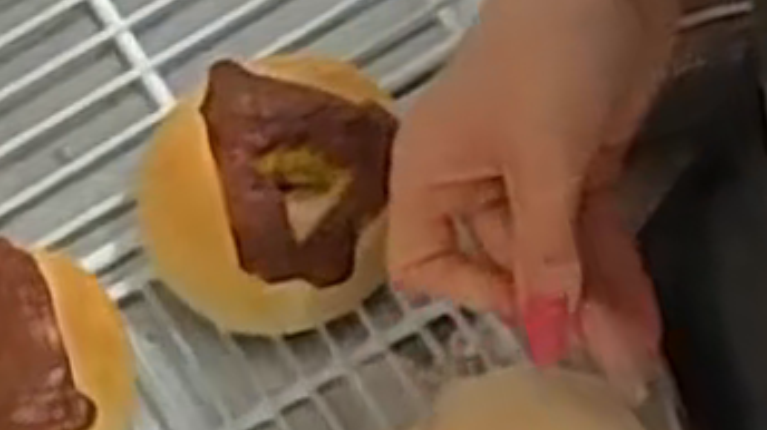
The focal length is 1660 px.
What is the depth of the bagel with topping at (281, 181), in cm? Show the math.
Edge pixels: (269, 56), (269, 340)
Real size ~ 10.8 cm
Size in pixels = 340 - 56 = 284 px
Distance = focal length * real size / size in pixels = 1660 * 10.8 / 284 = 63.1 cm
